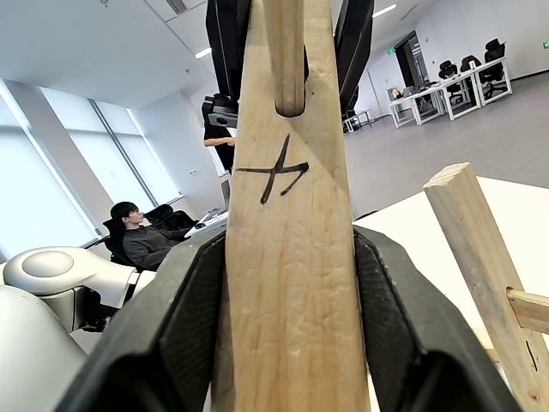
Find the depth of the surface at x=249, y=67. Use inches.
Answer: Estimated at 4.2 in.
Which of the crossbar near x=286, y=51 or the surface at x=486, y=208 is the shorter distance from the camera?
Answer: Looks like the crossbar near x=286, y=51.
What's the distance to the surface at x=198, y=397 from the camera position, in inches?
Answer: 2.5 in.
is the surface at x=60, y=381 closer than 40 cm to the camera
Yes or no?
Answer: Yes.
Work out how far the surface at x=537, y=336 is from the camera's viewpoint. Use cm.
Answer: 19.0 cm or so.
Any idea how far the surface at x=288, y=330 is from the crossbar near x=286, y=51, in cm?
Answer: That's roughly 8.2 cm.
